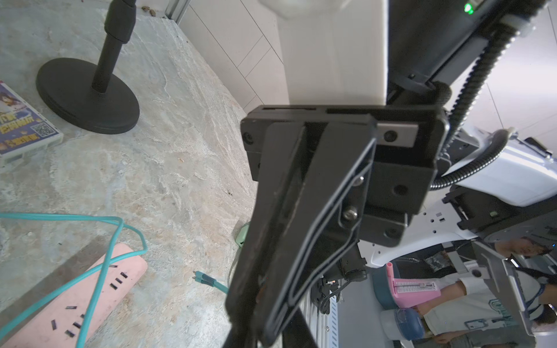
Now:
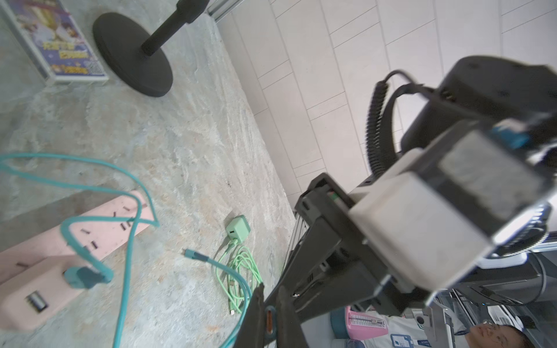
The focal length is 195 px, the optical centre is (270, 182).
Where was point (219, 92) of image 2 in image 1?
[197, 99]
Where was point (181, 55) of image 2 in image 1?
[144, 75]
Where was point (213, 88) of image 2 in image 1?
[190, 97]
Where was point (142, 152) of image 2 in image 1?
[123, 197]
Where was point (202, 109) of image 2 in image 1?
[181, 124]
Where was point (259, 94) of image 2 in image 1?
[243, 84]
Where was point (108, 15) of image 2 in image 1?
[49, 64]
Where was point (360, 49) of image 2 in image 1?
out of view
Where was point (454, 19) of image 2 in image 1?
out of view
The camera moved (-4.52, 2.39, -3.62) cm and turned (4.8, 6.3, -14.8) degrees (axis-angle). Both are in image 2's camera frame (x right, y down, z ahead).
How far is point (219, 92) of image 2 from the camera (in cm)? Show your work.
Same point in image 1: (197, 99)
Lens distortion: small, but non-square pixels can throw off triangulation
Depth by eye ≈ 50.3 cm
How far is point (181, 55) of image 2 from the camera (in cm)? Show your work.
Same point in image 1: (144, 75)
Lens distortion: small, but non-square pixels can throw off triangulation
Depth by eye ≈ 40.6 cm
